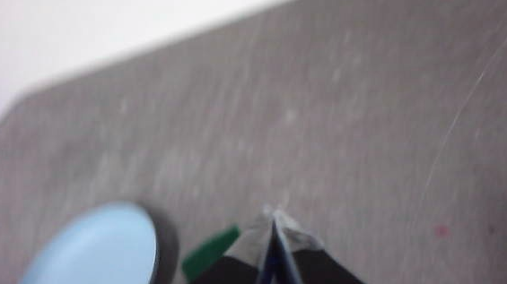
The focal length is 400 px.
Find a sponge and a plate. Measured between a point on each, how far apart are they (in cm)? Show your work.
Sponge: pixel (209, 252), depth ≈ 38.9 cm
Plate: pixel (83, 263), depth ≈ 49.3 cm
Offset across the image ≈ 17.4 cm
Depth offset = 49.3 - 38.9 = 10.4 cm
Distance = √(offset across the image² + depth offset²) = √(17.4² + 10.4²) = 20.3 cm
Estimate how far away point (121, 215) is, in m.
0.499
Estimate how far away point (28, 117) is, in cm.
90.3
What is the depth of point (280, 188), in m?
0.452
